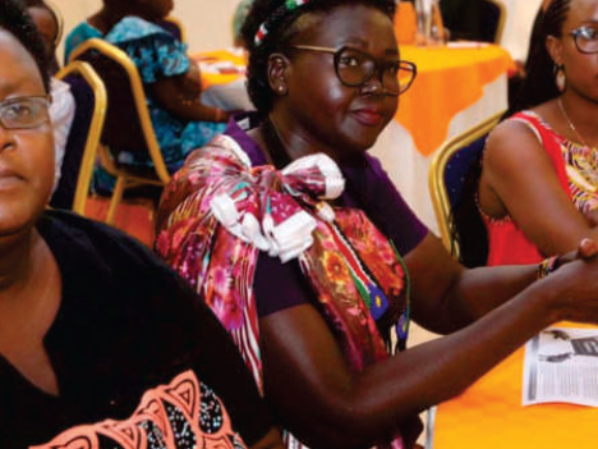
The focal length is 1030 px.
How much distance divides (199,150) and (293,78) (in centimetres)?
20

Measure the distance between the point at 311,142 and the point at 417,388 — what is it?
1.71 ft

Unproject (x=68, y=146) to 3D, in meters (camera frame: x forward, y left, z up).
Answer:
(3.25, 0.74, 0.25)

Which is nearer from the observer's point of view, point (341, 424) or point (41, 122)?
point (41, 122)

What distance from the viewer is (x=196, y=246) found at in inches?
63.3

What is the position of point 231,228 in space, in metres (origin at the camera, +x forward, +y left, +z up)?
(1.57, 0.10, -0.01)

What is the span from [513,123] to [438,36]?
3.95 meters

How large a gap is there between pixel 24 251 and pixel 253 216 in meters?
0.40

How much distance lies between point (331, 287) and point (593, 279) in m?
0.39

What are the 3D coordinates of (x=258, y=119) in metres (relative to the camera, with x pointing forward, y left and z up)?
(2.00, 0.08, 0.20)

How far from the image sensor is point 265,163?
1774mm

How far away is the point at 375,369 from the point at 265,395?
0.17 m

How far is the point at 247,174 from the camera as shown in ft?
5.44

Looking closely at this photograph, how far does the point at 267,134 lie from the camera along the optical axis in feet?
6.05

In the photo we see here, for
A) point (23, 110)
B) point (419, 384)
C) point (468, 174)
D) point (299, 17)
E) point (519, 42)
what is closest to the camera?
point (23, 110)

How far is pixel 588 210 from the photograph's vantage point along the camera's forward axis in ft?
7.74

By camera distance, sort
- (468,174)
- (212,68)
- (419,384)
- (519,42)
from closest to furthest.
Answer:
(419,384), (468,174), (212,68), (519,42)

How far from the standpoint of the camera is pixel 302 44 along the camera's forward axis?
5.86 ft

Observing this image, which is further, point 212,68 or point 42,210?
point 212,68

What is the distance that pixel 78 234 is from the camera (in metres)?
1.39

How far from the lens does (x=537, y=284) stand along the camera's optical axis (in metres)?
1.55

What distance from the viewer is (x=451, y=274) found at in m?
2.04

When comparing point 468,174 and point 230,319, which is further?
point 468,174
